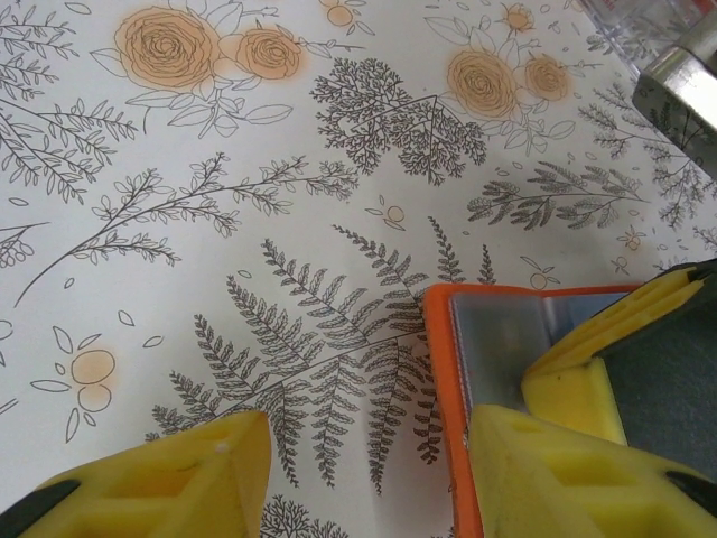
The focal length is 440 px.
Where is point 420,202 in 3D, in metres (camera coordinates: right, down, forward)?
(0.026, -0.030, 0.193)

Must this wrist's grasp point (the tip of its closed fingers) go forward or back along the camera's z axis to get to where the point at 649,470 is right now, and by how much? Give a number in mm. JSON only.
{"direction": "back", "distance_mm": 31}

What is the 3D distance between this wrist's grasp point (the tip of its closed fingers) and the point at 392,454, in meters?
0.078

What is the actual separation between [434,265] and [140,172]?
0.122 meters

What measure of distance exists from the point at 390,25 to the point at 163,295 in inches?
6.55

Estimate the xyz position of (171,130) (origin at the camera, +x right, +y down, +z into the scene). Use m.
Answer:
(-0.075, -0.055, 0.171)

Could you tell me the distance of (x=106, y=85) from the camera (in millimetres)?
168

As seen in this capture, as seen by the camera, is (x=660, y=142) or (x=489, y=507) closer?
(x=489, y=507)

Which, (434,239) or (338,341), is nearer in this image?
(338,341)

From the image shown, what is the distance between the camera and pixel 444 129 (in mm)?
207

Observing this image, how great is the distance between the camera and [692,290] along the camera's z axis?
11.7 cm

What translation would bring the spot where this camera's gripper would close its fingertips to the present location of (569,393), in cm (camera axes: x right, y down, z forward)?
(5.9, 0.2, 3.4)

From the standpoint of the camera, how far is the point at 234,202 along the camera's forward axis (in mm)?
170

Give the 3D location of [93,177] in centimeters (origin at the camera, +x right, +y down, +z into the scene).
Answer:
(-9.8, -3.4, 15.8)

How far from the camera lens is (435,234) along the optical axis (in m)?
0.191

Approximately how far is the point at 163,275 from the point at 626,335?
150 millimetres

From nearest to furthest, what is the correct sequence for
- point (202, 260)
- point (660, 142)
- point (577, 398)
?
point (577, 398) → point (202, 260) → point (660, 142)

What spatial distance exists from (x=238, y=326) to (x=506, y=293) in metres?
0.106

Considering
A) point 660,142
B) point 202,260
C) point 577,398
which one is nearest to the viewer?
point 577,398

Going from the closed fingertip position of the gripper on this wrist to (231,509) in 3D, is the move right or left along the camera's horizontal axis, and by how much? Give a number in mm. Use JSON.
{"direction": "left", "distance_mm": 23}

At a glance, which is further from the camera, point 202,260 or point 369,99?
point 369,99

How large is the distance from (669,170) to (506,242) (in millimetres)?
122

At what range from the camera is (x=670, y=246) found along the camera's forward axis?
0.749 feet

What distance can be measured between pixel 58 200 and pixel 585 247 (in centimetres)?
22.5

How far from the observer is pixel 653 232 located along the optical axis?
0.746 feet

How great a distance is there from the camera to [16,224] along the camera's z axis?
0.484 ft

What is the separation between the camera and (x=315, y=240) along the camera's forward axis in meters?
0.175
